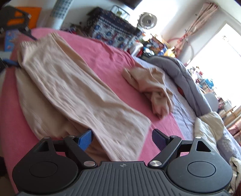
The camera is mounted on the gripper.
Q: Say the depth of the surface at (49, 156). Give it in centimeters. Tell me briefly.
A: The distance from the camera to the surface at (49, 156) is 5.4 centimeters.
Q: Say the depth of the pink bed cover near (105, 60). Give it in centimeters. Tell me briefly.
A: The distance from the camera to the pink bed cover near (105, 60) is 42.1 centimeters.
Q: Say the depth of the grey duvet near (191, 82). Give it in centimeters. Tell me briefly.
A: The distance from the camera to the grey duvet near (191, 82) is 87.7 centimeters.
